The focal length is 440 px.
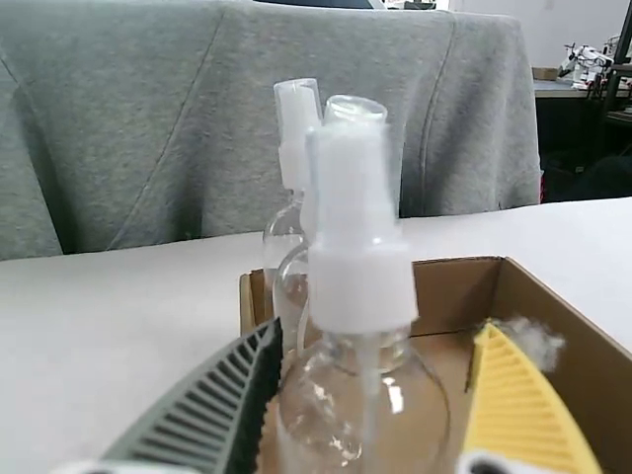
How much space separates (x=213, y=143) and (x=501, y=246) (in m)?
0.28

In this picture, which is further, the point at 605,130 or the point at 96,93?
the point at 605,130

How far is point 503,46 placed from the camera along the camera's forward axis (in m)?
0.42

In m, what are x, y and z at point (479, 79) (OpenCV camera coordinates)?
(0.156, -0.153, 0.428)

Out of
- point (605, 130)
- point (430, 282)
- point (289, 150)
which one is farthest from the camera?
point (605, 130)

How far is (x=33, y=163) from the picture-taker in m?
0.38

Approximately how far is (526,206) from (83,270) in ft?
1.46

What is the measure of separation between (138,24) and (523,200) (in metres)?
0.41

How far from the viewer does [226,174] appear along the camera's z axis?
1.334ft

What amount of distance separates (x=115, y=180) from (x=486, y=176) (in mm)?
362

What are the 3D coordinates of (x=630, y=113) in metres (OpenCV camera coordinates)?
(1.155, -0.465, 1.639)

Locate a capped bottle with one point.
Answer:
(361, 415)

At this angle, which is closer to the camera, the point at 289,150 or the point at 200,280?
the point at 289,150

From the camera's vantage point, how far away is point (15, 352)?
0.28 meters

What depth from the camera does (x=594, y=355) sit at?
8.25 inches

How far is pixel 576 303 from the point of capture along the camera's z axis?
333mm

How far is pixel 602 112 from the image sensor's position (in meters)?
1.75

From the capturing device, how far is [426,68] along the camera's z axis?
404 mm
